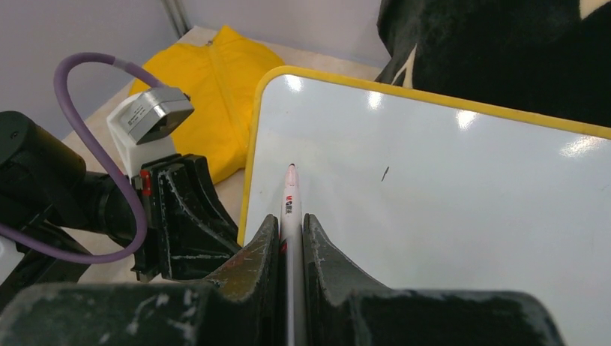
Operator: Not the pixel distance, the real one: how far is the surface at (228, 208) from the slim white marker at (289, 198)? Roughly is fine.
Robot: 312 millimeters
Operator: Not the pixel distance, the real one: how far is the surface at (202, 78) from the surface at (219, 185)? Roughly is fine.
Robot: 182 millimeters
Operator: Not the pixel distance, the real one: how far is the surface at (140, 74) from the surface at (471, 61)? Roughly is fine.
Robot: 307 millimeters
Operator: Not the pixel distance, the real one: how far is the surface at (255, 37) from the surface at (517, 194)? Roughly is fine.
Robot: 638 millimeters
Operator: please estimate depth for the slim white marker at (289, 198)
Roughly is fine.
Robot: 158 millimeters
Operator: The surface at (228, 208) or the surface at (471, 61): which one is nearer the camera?
Robot: the surface at (471, 61)
Operator: Which one is more distant from the lens: the surface at (140, 74) or the surface at (255, 37)?
Robot: the surface at (255, 37)
